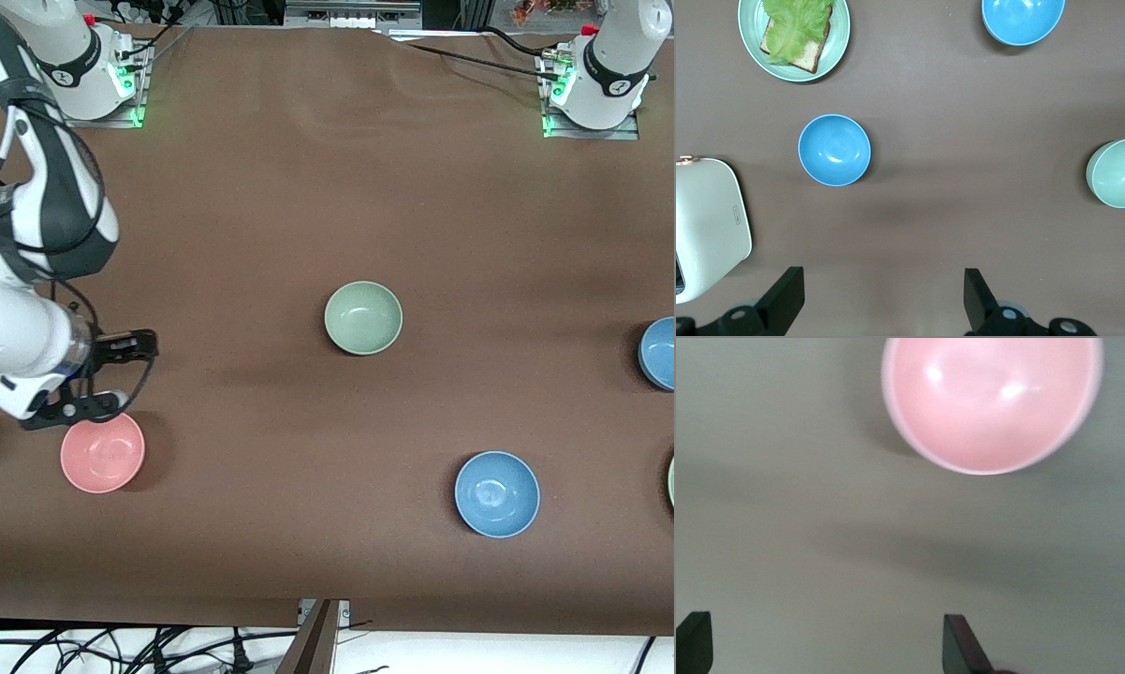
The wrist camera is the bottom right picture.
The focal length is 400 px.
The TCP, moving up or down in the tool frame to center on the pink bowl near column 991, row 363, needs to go 13 cm up.
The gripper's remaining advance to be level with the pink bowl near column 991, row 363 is 15 cm.
